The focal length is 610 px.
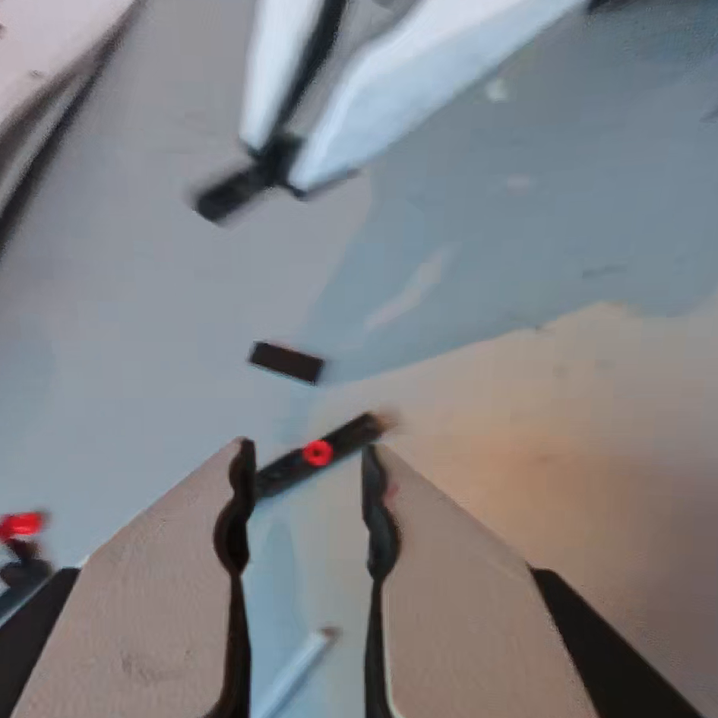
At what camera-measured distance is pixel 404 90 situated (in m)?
0.137

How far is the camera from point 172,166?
0.245 meters

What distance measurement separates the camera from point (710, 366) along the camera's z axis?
0.183m

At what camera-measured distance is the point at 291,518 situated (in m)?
0.182

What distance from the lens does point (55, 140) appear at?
260mm

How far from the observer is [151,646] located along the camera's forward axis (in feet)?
0.235
